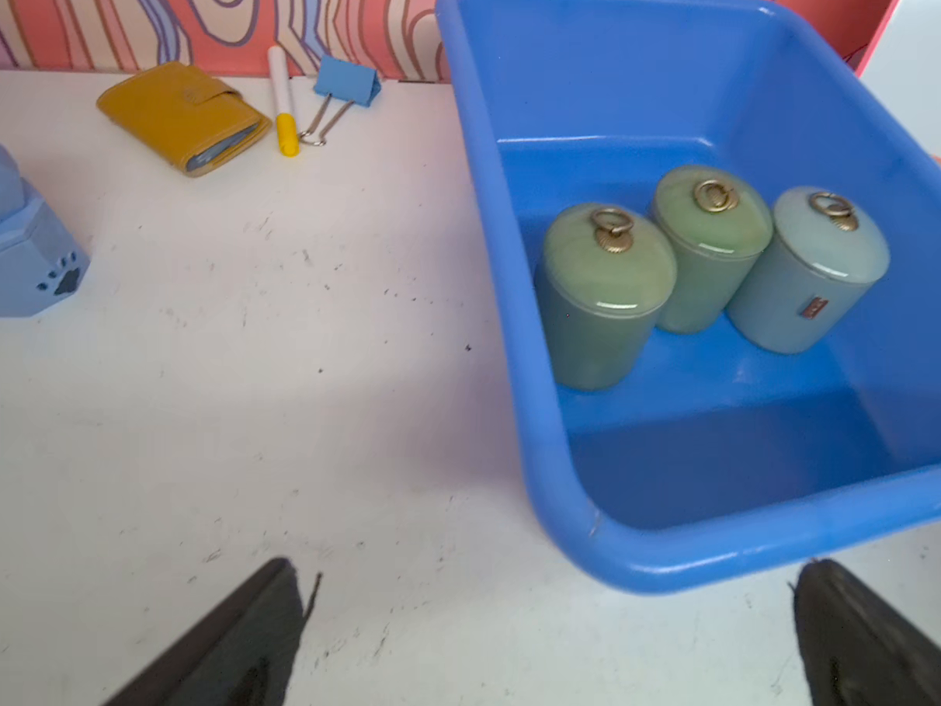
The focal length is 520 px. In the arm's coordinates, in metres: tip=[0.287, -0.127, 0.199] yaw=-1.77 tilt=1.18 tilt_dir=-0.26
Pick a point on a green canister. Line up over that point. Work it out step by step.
Green canister: pixel (603, 277)
Going straight down, the gripper lands at: (479, 695)
Gap right in the image: about 0.046 m
Gap up in the image: about 0.166 m
Image right, in the arm's axes = (cos(yaw), sin(yaw)) = (cos(-1.77), sin(-1.77)) = (-0.198, -0.980)
Image up, in the arm's axes = (-sin(yaw), cos(yaw)) = (0.980, -0.198)
Move = gap right * image right + gap up * image up = 0.046 * (-0.198, -0.980) + 0.166 * (0.980, -0.198) = (0.154, -0.078) m
Target = tip + move = (0.287, -0.127) + (0.154, -0.078) = (0.441, -0.205) m
Length of the move = sqrt(0.154^2 + (-0.078)^2) = 0.173 m
Lined up to begin with (within 0.02 m)? 0.173 >= 0.02, so no
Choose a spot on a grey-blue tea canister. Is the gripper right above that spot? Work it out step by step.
Grey-blue tea canister: pixel (826, 258)
Going straight down, the gripper lands at: (479, 695)
Gap right in the image: about 0.191 m
Gap up in the image: about 0.202 m
Image right, in the arm's axes = (cos(yaw), sin(yaw)) = (cos(-1.77), sin(-1.77)) = (-0.198, -0.980)
Image up, in the arm's axes = (-sin(yaw), cos(yaw)) = (0.980, -0.198)
Move = gap right * image right + gap up * image up = 0.191 * (-0.198, -0.980) + 0.202 * (0.980, -0.198) = (0.160, -0.227) m
Target = tip + move = (0.287, -0.127) + (0.160, -0.227) = (0.447, -0.354) m
Length of the move = sqrt(0.160^2 + (-0.227)^2) = 0.278 m
Lined up (within 0.02 m)? 0.278 >= 0.02, so no
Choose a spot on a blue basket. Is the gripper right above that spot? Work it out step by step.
Blue basket: pixel (748, 459)
Going straight down, the gripper lands at: (479, 695)
Gap right in the image: about 0.162 m
Gap up in the image: about 0.118 m
Image right, in the arm's axes = (cos(yaw), sin(yaw)) = (cos(-1.77), sin(-1.77)) = (-0.198, -0.980)
Image up, in the arm's axes = (-sin(yaw), cos(yaw)) = (0.980, -0.198)
Move = gap right * image right + gap up * image up = 0.162 * (-0.198, -0.980) + 0.118 * (0.980, -0.198) = (0.084, -0.182) m
Target = tip + move = (0.287, -0.127) + (0.084, -0.182) = (0.371, -0.309) m
Length of the move = sqrt(0.084^2 + (-0.182)^2) = 0.200 m
Lined up (within 0.02 m)? 0.200 >= 0.02, so no
